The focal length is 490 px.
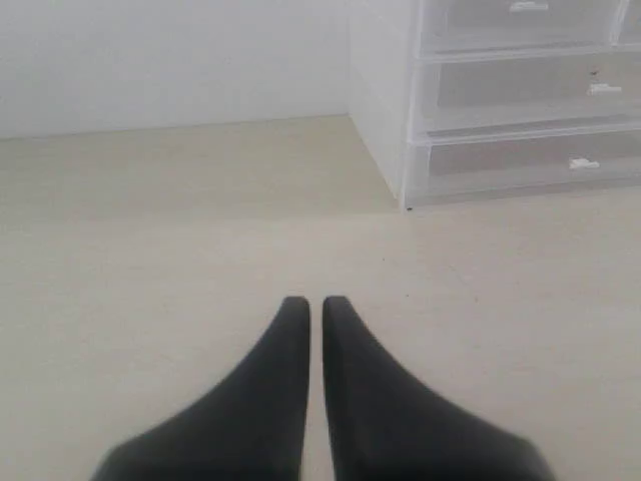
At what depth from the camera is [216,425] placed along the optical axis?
63 mm

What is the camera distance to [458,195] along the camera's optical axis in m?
0.50

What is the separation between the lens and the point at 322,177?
54.6 cm

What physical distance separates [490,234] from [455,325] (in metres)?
0.13

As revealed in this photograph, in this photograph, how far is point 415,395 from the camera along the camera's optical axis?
2.76 inches

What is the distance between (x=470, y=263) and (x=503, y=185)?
11.8 cm

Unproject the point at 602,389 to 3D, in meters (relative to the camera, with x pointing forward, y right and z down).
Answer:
(0.317, 0.181, 0.109)

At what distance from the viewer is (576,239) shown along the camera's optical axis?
0.45m

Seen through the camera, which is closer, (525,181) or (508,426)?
(508,426)

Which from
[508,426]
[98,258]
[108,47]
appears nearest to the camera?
[508,426]

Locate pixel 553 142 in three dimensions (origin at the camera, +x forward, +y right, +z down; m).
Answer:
(0.476, 0.225, -0.072)

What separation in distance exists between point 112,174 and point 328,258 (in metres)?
0.28

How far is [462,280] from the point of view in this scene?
0.40 metres

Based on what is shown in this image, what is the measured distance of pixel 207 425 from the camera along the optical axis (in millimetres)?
63

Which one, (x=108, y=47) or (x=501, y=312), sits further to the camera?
(x=108, y=47)

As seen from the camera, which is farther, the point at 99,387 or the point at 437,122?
the point at 437,122

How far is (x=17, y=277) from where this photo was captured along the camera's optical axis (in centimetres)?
41.3

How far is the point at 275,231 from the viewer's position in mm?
463

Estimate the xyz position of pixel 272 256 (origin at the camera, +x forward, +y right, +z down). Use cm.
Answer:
(43.2, -4.0, 3.3)

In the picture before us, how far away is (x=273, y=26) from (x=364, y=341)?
577 millimetres

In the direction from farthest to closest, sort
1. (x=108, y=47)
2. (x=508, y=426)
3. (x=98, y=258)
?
(x=108, y=47), (x=98, y=258), (x=508, y=426)

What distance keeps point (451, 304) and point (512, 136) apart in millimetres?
185

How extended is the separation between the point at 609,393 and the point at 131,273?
1.184ft
